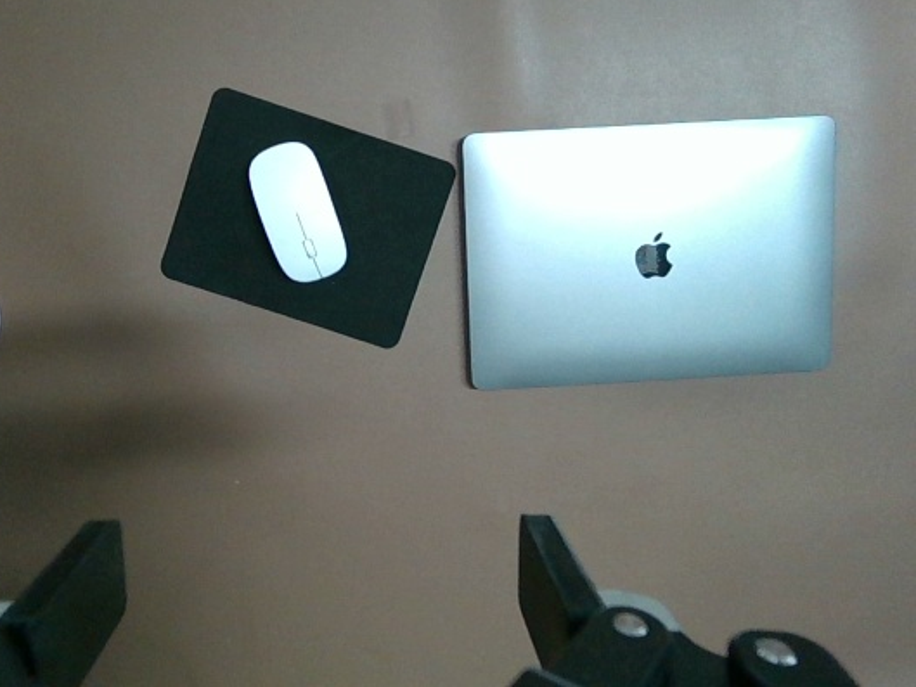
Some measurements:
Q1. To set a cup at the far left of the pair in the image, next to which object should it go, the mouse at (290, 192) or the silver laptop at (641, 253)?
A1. the mouse

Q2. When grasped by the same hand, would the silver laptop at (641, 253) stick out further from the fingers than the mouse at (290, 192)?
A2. yes

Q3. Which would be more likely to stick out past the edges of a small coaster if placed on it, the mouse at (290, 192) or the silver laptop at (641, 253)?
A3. the silver laptop

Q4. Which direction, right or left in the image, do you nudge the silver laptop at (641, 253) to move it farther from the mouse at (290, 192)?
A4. right

